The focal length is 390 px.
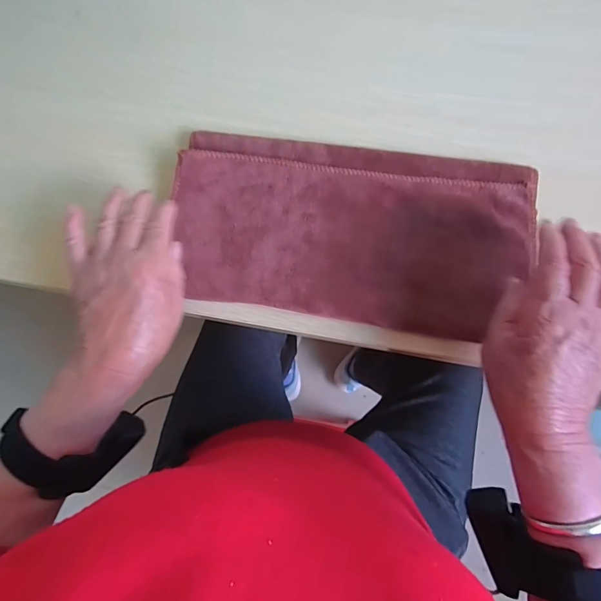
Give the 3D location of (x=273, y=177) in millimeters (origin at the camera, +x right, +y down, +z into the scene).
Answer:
(-25, -115, 367)

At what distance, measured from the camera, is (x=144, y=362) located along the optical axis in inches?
11.47

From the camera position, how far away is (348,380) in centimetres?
100.8

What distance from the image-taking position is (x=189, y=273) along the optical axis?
35.0 centimetres

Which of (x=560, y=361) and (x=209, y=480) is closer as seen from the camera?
(x=209, y=480)

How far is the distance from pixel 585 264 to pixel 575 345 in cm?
5.6

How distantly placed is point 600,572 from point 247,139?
1.389 ft

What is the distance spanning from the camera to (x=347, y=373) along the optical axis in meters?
1.014

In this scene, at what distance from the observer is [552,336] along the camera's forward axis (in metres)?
0.252

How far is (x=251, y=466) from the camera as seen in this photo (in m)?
0.258

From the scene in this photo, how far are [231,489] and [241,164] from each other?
279mm

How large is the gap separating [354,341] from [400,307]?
0.052 meters

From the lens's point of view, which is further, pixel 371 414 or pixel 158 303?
pixel 371 414

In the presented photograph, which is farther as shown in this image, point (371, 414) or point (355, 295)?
point (371, 414)

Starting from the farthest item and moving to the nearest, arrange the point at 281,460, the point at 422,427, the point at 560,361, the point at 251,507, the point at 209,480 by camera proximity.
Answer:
the point at 422,427, the point at 281,460, the point at 560,361, the point at 209,480, the point at 251,507

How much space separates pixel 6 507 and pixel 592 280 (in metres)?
0.425

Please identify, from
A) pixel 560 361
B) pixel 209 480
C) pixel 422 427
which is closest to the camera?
pixel 209 480

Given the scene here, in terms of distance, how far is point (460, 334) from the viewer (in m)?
0.316

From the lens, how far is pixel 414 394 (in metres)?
0.575

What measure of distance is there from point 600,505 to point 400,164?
0.300 metres

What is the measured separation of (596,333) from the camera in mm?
257

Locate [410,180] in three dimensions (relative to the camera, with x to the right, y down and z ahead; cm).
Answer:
(10.2, -11.1, 36.4)

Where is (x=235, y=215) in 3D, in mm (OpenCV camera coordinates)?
(-60, -79, 365)
